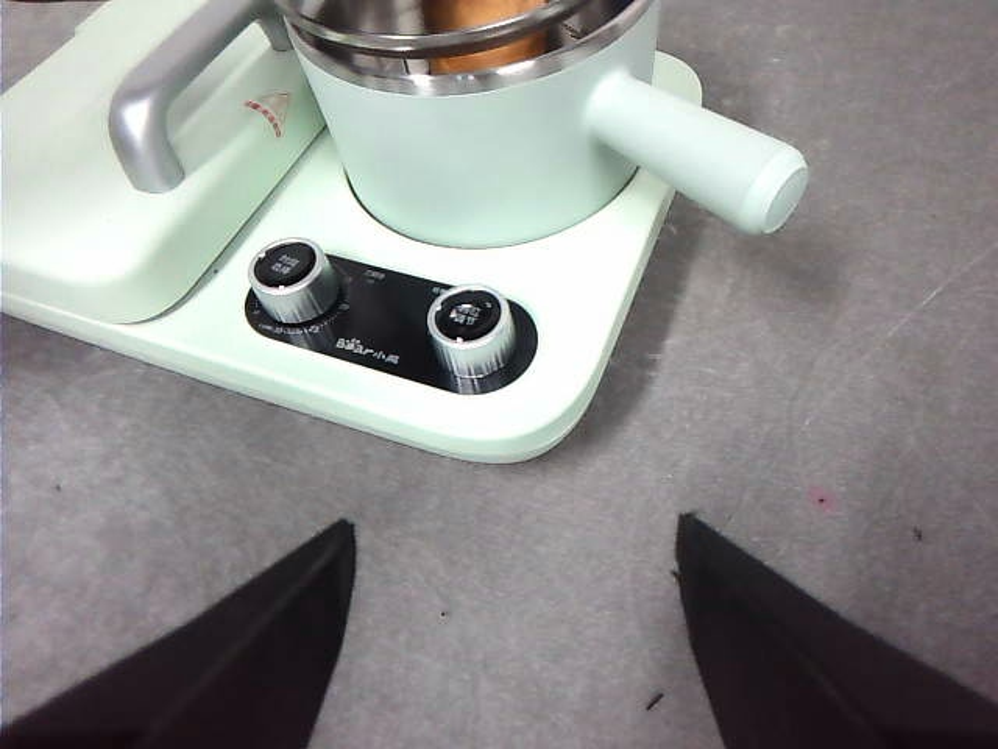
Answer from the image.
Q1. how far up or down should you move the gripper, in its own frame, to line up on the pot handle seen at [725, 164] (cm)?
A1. 5.1 centimetres up

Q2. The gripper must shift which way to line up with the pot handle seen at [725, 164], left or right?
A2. Right

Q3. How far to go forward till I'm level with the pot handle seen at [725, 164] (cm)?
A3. Approximately 14.8 centimetres

